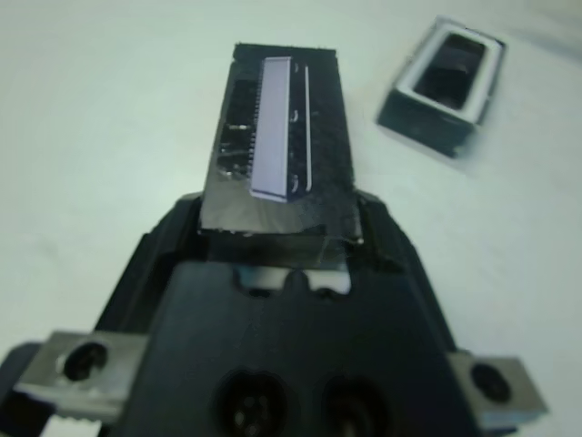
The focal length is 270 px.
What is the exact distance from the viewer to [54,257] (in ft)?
0.367

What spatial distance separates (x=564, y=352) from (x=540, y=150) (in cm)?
12.1

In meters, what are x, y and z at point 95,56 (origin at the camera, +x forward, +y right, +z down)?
(0.175, -0.118, -0.107)

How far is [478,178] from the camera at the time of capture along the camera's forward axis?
0.146m

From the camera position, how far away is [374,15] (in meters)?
0.224

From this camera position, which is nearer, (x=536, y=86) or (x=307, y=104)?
(x=307, y=104)

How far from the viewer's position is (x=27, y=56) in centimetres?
17.3

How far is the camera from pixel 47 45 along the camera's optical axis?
178mm

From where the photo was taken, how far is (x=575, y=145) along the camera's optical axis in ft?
0.546

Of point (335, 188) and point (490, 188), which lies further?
point (490, 188)

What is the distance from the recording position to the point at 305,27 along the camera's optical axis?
0.682 ft

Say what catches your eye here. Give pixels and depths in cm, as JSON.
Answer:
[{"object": "flat black grey-striped lid", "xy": [281, 136], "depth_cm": 10.5}, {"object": "black white-lined box", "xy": [443, 83], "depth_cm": 15.0}]

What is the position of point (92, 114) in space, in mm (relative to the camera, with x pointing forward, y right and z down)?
(151, -103, -60)

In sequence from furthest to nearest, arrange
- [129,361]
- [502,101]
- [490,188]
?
[502,101] → [490,188] → [129,361]

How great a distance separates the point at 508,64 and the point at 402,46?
87 mm

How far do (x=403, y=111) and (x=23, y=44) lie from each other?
25.6cm

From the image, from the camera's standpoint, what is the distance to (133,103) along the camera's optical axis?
0.157 m

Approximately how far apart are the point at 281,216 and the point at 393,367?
0.054 meters
